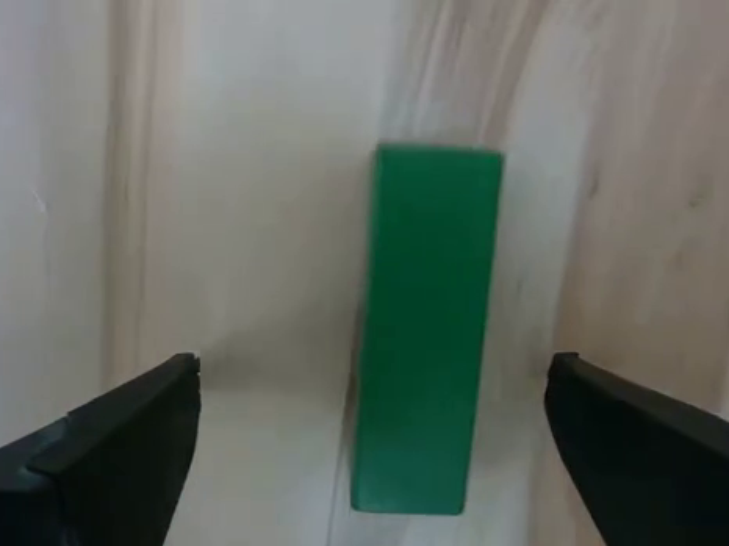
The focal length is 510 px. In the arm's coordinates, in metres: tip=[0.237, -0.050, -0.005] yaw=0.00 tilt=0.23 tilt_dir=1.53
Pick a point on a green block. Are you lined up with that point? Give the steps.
Green block: at (427, 330)
Spot straight below the gripper: (376, 374)
Error right in the picture ~ 0.009 m
Error up in the picture ~ 0.012 m
Picture right, in the arm's axes = (cos(yaw), sin(yaw)) = (cos(0.00), sin(0.00)) = (1.000, 0.000)
Picture up, in the arm's axes = (-sin(yaw), cos(yaw)) = (0.000, 1.000)
Move = error right * picture right + error up * picture up = 0.009 * (1.000, 0.000) + 0.012 * (0.000, 1.000) = (0.009, 0.012) m
New position = tip + move = (0.237, -0.050) + (0.009, 0.012) = (0.246, -0.038) m
Length of the move = sqrt(0.009**2 + 0.012**2) = 0.015 m
Lined up (within 0.02 m)? 0.015 < 0.02, so yes
